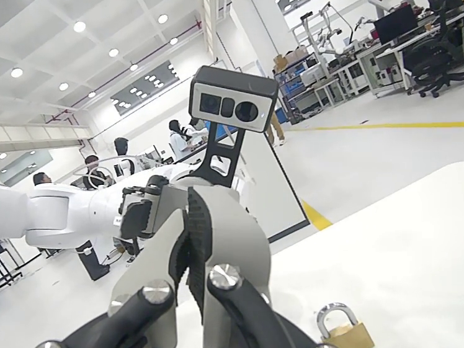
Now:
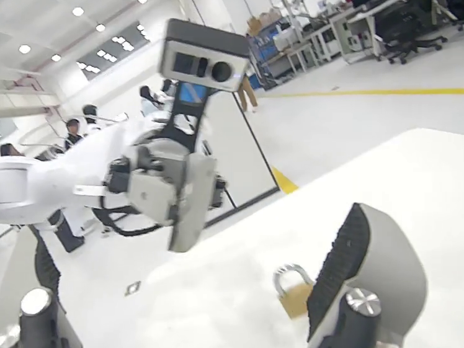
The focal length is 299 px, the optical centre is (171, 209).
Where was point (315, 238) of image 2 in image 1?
[354, 276]
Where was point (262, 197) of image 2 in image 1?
[290, 231]
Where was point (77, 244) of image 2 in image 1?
[103, 273]
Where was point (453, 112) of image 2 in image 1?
out of view
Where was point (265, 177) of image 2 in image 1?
[294, 211]
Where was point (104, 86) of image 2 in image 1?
[135, 120]
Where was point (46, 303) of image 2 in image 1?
moved
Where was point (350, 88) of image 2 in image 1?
[381, 122]
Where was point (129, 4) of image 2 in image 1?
[161, 45]
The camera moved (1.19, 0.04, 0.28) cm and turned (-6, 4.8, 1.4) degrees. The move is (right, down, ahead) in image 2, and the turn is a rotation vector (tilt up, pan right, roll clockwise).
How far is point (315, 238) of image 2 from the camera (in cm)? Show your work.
Match in image 1: (354, 276)
Lens distortion: small
With the camera's turn undone = (354, 276) rotated by (6, -4.8, -1.4) degrees = (320, 238)
Parallax in x = 320 - 315 = 5 px, too small to triangulate
Depth: about 42.6 cm
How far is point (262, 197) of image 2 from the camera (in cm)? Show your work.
Match in image 1: (290, 231)
Lens distortion: small
With the camera's turn undone = (290, 231) rotated by (6, -4.8, -1.4) degrees = (262, 197)
Parallax in x = 262 - 262 = 0 px, too small to triangulate
Depth: about 207.2 cm
